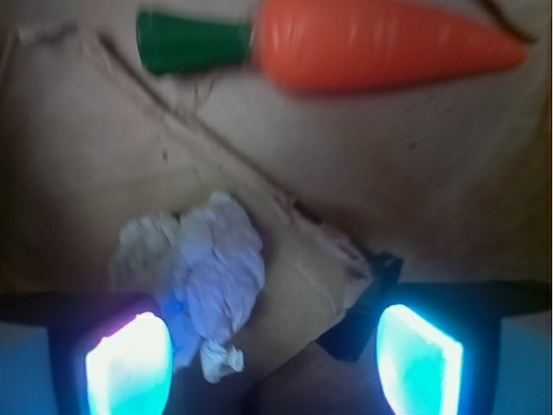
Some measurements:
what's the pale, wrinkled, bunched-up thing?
it looks like a crumpled wad of paper or tissue.

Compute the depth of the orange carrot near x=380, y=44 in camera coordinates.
3.2 in

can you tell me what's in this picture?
a dim, blurry view of an orange carrot with a green top, a thin stick-like thing, a pale crumpled wad and a small dark object on a brownish surface, with two glowing gripper fingers at the bottom.

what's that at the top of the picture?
a toy carrot

